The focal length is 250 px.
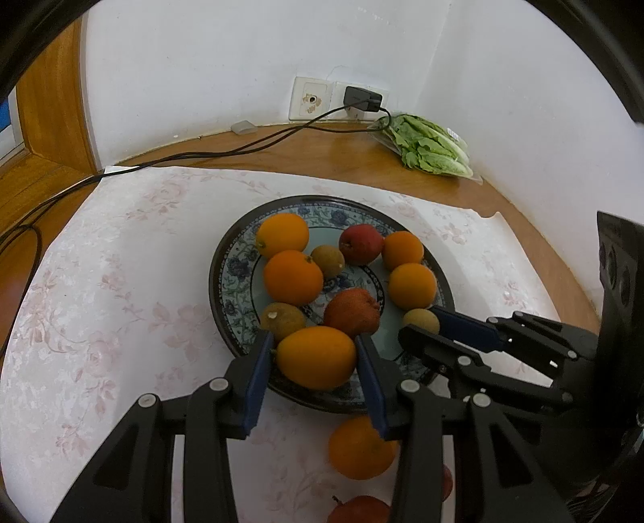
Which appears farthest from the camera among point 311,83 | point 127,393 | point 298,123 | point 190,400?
point 298,123

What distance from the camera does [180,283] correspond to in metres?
0.154

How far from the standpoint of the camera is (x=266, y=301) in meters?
0.154

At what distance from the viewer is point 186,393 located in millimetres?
113

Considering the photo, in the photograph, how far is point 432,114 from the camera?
522 mm

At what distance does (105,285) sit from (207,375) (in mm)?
107

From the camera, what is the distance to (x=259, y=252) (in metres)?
0.175

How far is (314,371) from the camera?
10.3 centimetres

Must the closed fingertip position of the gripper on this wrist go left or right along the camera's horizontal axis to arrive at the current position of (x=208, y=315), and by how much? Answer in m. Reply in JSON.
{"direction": "left", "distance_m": 0.065}

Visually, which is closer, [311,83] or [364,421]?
[364,421]

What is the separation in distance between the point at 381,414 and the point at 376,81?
599mm

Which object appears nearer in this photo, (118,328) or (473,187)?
(118,328)

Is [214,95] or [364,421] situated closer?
[364,421]

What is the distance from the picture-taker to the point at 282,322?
0.125 metres

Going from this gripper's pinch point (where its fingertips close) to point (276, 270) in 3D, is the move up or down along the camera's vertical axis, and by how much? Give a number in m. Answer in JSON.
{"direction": "up", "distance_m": 0.037}

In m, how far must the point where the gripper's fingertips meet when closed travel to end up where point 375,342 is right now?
0.048

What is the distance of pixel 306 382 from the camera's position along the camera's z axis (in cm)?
10.6

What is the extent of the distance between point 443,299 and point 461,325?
0.136ft

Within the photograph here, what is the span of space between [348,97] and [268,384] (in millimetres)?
502

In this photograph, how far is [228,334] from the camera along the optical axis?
0.121m

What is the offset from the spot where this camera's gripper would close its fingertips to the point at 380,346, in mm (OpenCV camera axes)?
(44, 11, 21)

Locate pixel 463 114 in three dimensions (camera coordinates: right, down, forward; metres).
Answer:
(0.393, -0.419, 0.453)

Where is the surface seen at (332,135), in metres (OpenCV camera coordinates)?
(0.035, -0.244, 0.383)

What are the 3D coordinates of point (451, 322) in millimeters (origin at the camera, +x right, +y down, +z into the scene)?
(90, 31, 140)

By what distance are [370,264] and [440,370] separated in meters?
0.104

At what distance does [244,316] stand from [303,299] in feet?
0.120

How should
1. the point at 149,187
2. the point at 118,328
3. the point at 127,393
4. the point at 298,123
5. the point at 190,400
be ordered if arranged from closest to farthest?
the point at 190,400 → the point at 127,393 → the point at 118,328 → the point at 149,187 → the point at 298,123
